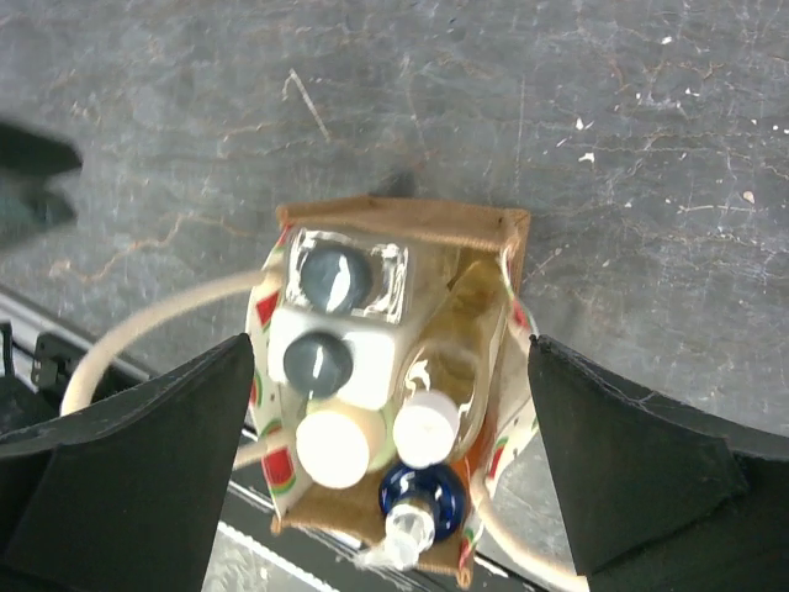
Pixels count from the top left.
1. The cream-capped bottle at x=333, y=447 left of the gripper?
Yes
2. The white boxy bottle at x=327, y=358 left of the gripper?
Yes
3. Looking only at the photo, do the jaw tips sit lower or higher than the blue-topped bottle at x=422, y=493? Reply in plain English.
In the photo, the jaw tips appear higher than the blue-topped bottle at x=422, y=493.
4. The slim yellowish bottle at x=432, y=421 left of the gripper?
No
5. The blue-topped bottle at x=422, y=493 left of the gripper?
No
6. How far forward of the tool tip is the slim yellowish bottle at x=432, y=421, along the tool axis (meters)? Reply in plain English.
The along-axis distance from the fingertips to the slim yellowish bottle at x=432, y=421 works out to 0.02 meters.
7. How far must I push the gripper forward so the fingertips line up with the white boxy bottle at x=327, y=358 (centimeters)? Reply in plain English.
Measured along the approach axis, the fingertips are short of the white boxy bottle at x=327, y=358 by 5 centimeters.
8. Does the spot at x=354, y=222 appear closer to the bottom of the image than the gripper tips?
No.
